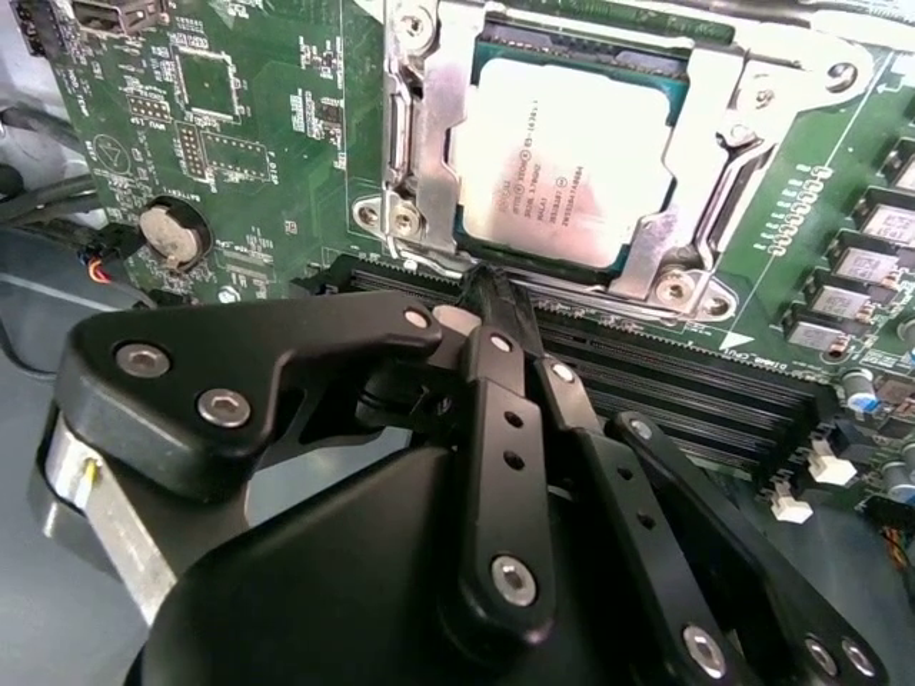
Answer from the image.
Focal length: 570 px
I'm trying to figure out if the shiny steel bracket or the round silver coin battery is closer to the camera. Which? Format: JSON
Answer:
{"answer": "shiny steel bracket"}
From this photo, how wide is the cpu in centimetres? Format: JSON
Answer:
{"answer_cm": 4.8}
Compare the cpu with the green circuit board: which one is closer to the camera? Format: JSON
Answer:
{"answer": "cpu"}
